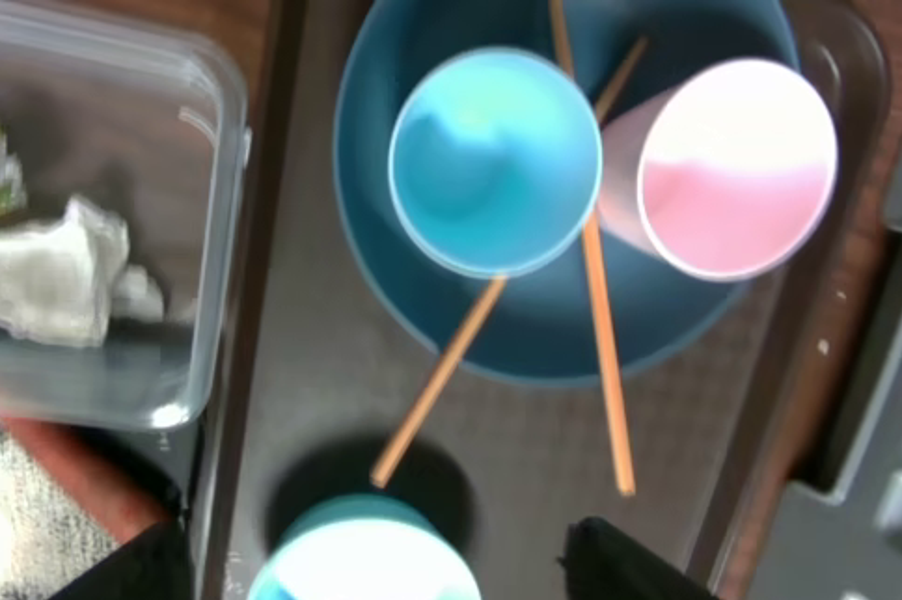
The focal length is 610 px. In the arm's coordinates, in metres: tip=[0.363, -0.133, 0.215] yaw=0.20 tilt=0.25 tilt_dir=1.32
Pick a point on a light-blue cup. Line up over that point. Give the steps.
Light-blue cup: pixel (494, 142)
Where the gripper would land: (324, 304)
Error right in the picture ≈ 0.081 m
Error up in the picture ≈ 0.079 m
Picture right, in the arm's axes = (cos(yaw), sin(yaw)) = (cos(0.20), sin(0.20)) = (0.980, 0.199)
Picture up, in the arm's axes = (-sin(yaw), cos(yaw)) = (-0.199, 0.980)
Move = error right · picture right + error up · picture up = 0.081 · (0.980, 0.199) + 0.079 · (-0.199, 0.980) = (0.064, 0.094) m
New position = tip + move = (0.363, -0.133) + (0.064, 0.094) = (0.427, -0.039) m
Length of the move = √(0.064² + 0.094²) = 0.114 m
Lined up already (within 0.02 m)? 0.114 ≥ 0.02, so no
